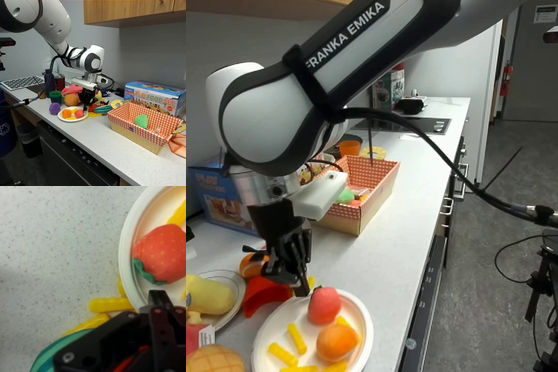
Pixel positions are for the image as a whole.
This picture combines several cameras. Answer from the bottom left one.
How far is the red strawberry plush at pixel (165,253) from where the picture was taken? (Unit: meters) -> 0.145 m.
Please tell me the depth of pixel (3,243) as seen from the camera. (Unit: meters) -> 0.189 m.
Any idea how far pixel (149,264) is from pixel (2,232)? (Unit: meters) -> 0.136 m.
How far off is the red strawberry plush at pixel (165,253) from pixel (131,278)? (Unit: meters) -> 0.042 m.
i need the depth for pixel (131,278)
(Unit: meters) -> 0.175 m.
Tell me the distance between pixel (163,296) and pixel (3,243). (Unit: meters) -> 0.152 m.
